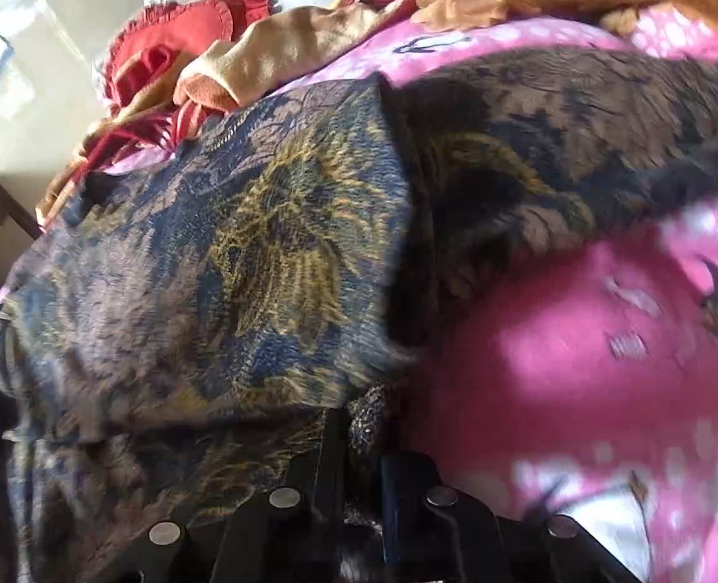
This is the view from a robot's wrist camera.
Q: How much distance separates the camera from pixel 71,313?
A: The camera is 20 cm from pixel 71,313.
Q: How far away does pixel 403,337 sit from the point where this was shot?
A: Maybe 11 cm.
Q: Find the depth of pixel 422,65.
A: Looks like 19 cm.
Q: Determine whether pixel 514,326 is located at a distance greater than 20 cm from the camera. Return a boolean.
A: false
